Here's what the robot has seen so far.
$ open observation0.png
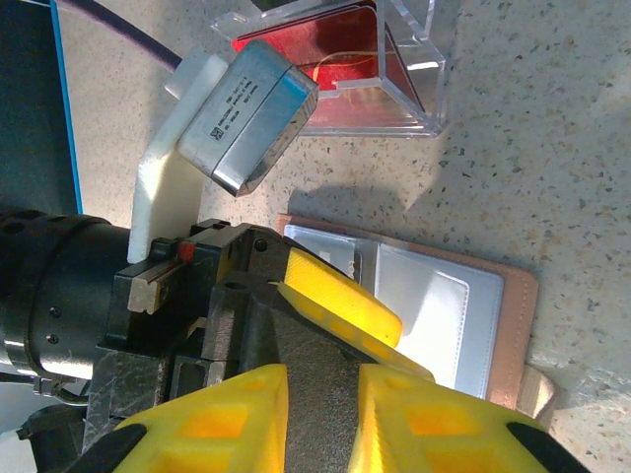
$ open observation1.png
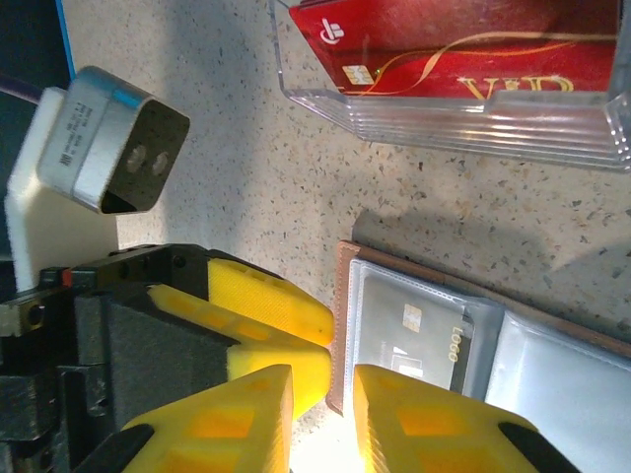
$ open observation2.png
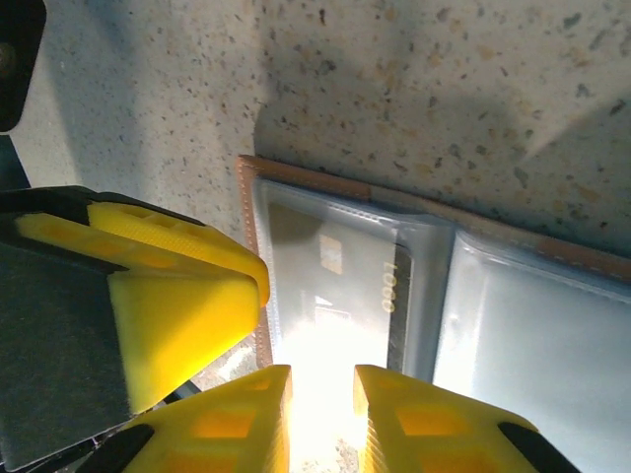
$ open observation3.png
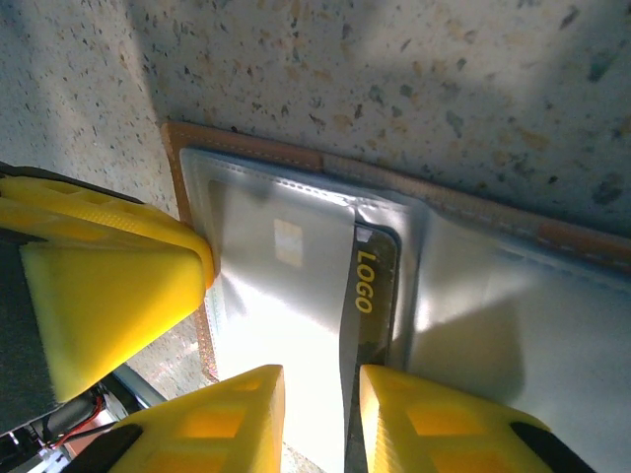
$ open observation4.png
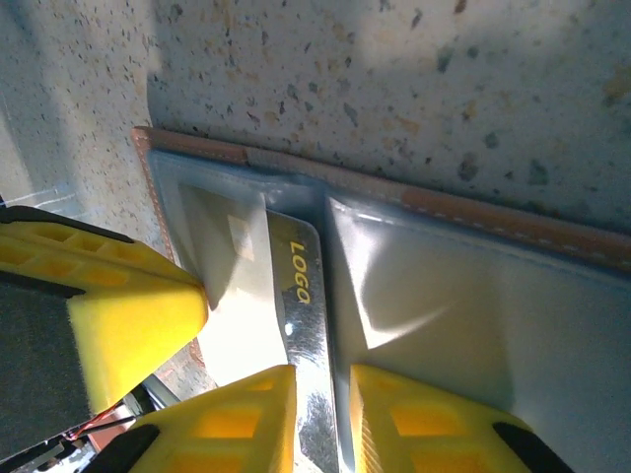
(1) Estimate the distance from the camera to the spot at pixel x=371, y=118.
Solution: Roughly 68 millimeters.
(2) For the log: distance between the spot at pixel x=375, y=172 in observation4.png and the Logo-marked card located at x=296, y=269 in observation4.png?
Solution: Roughly 30 millimeters.
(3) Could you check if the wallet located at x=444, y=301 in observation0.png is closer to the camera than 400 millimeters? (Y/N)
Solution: Y.
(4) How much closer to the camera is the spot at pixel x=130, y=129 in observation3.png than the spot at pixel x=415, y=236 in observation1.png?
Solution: 32 millimeters.
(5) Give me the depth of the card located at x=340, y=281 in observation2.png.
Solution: Roughly 114 millimeters.
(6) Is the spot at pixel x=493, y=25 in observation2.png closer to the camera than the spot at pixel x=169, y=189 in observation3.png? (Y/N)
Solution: Y.
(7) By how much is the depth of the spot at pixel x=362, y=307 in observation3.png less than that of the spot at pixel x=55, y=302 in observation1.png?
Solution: 38 millimeters.
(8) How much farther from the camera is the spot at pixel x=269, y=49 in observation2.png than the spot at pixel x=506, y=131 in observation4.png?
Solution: 61 millimeters.
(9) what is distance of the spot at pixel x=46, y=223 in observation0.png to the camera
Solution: Roughly 137 millimeters.
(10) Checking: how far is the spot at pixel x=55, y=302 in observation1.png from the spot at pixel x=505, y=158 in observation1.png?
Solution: Roughly 155 millimeters.
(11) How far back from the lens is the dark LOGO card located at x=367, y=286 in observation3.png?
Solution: Roughly 81 millimeters.
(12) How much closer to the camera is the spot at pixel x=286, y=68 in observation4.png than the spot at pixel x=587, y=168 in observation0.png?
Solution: 60 millimeters.
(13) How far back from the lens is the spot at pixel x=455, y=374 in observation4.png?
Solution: Roughly 73 millimeters.
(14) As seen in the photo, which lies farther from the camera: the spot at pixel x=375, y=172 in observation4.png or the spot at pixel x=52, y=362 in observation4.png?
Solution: The spot at pixel x=52, y=362 in observation4.png.
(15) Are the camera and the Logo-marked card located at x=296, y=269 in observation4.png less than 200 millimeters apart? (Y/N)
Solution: Y.
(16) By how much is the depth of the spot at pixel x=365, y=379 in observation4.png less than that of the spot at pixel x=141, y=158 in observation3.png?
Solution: 57 millimeters.
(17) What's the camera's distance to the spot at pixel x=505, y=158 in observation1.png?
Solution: Roughly 130 millimeters.
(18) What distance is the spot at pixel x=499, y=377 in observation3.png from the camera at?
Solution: Roughly 71 millimeters.
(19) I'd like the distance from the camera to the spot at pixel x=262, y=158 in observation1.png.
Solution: Roughly 236 millimeters.
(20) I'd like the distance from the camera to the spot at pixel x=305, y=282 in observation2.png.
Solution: Roughly 127 millimeters.
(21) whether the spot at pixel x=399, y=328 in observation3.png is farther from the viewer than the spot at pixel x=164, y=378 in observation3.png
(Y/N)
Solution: N.
